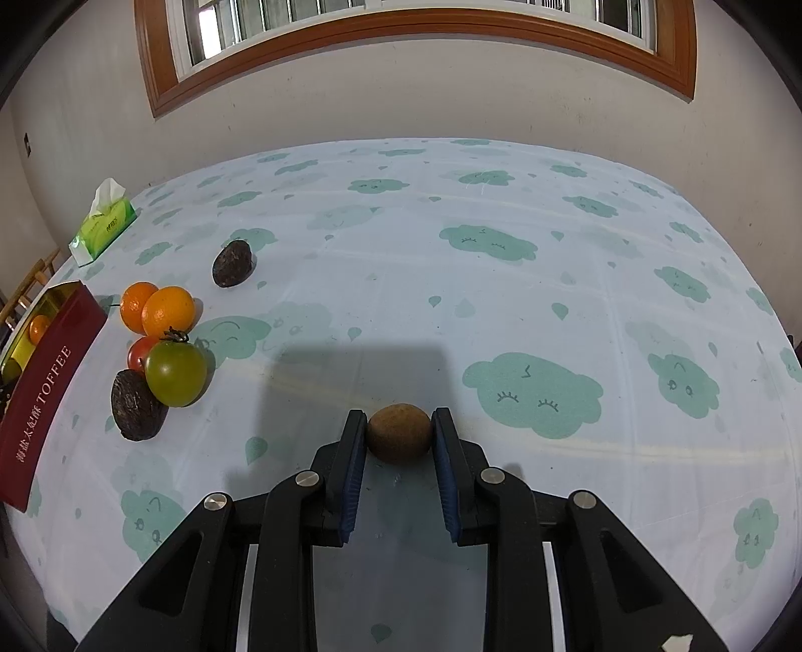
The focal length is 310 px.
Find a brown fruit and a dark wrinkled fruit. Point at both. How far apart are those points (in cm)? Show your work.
Brown fruit: at (399, 431), depth ≈ 10.7 cm
Dark wrinkled fruit: at (232, 266), depth ≈ 19.2 cm
Gap across the image ≈ 14.6 cm
Depth gap = 19.2 − 10.7 = 8.5 cm
Distance = √(gap across the image² + depth gap²) = √(14.6² + 8.5²) = 16.9 cm
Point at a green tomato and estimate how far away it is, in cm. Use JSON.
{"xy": [174, 365], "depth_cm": 12.5}
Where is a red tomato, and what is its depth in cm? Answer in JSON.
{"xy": [138, 354], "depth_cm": 13.5}
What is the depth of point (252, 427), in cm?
13.2
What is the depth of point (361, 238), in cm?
22.7
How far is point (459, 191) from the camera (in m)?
0.275
